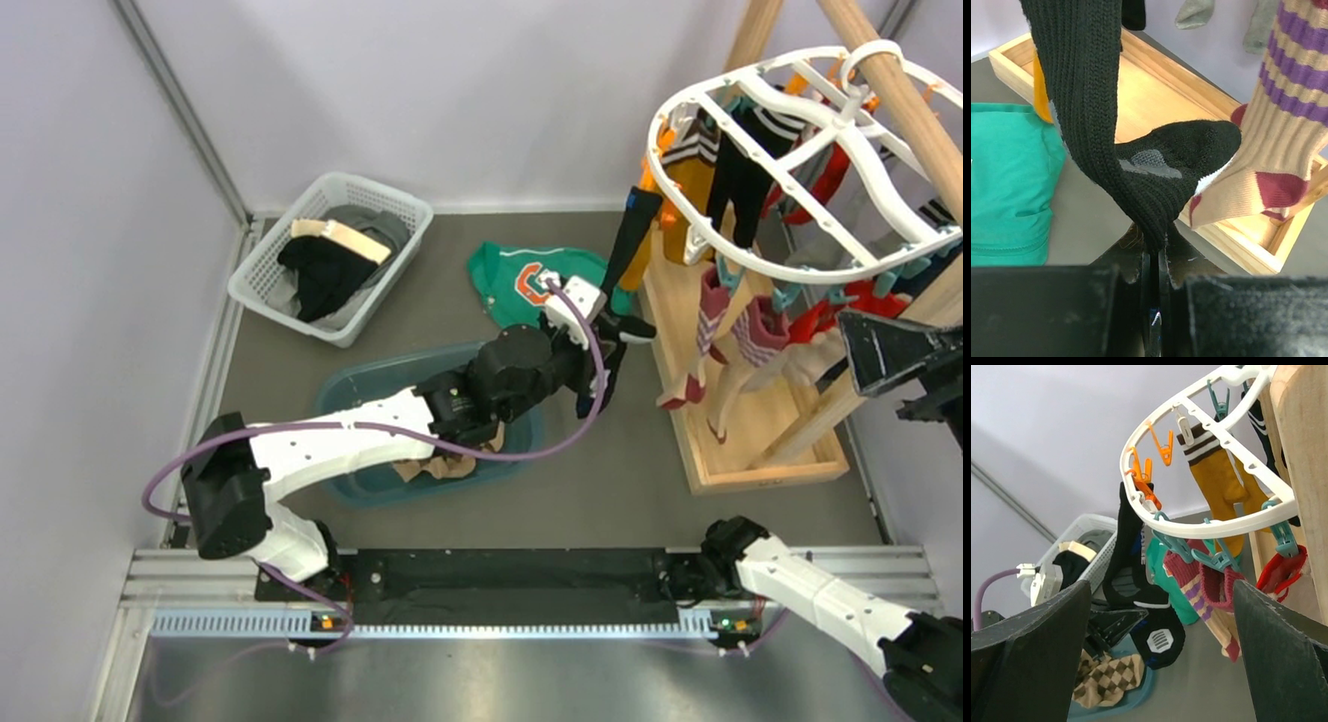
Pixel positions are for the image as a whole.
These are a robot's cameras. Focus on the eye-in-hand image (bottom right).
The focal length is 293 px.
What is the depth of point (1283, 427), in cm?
9.9
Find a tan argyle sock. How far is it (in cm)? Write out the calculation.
Location: (1105, 677)
Endpoints: (1106, 706), (1111, 656)
Size in pixels = sqrt((1111 - 1106)^2 + (706 - 656)^2) = 50 px
True size ≈ 11.4 cm
Distance from the camera = focal length * true size / size in pixels = 293 * 11.4 / 50 = 66.8 cm
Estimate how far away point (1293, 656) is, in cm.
8.0
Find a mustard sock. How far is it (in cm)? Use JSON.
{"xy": [1217, 476], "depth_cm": 51.1}
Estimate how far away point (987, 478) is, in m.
1.017
